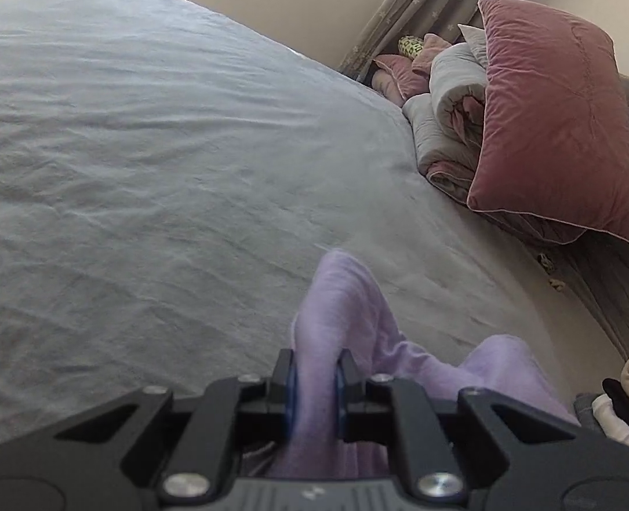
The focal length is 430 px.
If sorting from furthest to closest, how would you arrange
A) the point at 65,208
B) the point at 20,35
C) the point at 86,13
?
the point at 86,13 > the point at 20,35 > the point at 65,208

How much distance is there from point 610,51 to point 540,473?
1195 millimetres

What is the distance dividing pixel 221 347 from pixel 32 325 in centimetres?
14.0

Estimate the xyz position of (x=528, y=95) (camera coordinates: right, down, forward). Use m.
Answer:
(0.434, -0.325, 0.763)

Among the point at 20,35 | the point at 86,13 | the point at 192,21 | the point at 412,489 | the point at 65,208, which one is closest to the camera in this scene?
the point at 412,489

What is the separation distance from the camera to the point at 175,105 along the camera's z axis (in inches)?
22.60

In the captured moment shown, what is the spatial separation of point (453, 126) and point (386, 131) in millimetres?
198

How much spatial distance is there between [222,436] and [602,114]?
94.9 cm

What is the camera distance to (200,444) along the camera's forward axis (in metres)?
0.070

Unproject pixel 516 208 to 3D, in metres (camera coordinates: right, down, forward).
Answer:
(0.398, -0.093, 0.789)

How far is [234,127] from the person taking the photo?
2.018 ft

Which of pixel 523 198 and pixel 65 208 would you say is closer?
pixel 65 208

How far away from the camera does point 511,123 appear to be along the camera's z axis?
2.529 ft

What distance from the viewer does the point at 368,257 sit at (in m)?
0.532

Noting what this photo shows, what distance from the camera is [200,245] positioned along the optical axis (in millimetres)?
382

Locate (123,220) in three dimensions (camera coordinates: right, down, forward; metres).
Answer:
(-0.167, -0.031, 0.354)

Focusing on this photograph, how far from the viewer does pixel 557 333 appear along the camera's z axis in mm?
680

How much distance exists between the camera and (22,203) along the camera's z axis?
0.978 ft

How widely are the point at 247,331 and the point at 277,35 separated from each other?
2.231 metres

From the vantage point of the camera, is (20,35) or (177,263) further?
(20,35)

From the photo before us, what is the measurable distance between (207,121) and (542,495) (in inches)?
23.80

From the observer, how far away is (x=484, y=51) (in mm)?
1044

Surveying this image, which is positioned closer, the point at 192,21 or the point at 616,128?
the point at 616,128
